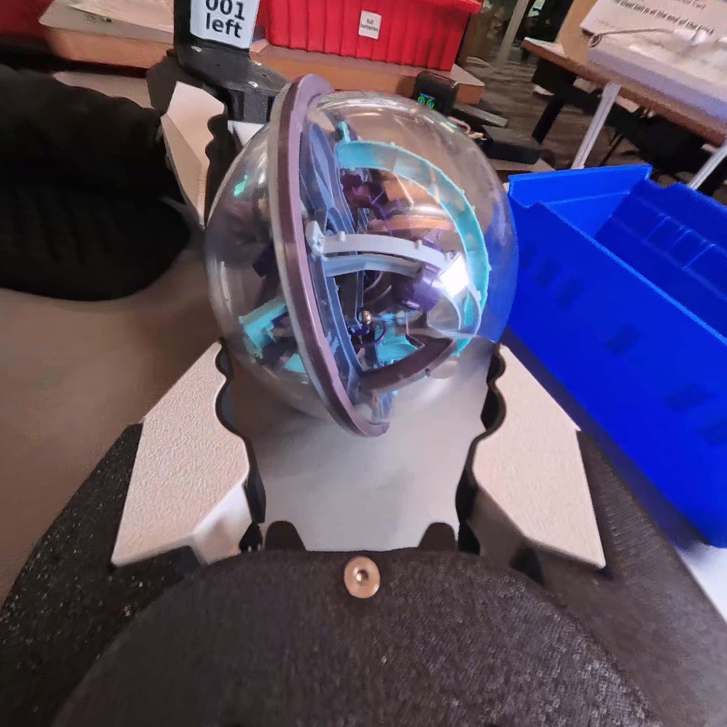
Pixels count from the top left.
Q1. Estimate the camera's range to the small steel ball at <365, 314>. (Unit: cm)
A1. approx. 11.1 cm

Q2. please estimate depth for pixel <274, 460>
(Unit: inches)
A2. approx. 7.3 in

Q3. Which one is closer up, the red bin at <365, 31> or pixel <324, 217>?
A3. pixel <324, 217>

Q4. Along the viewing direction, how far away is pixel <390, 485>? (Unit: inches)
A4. approx. 7.4 in

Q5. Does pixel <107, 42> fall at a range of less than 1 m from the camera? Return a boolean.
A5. true

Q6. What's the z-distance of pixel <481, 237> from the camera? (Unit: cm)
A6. approx. 11.5 cm

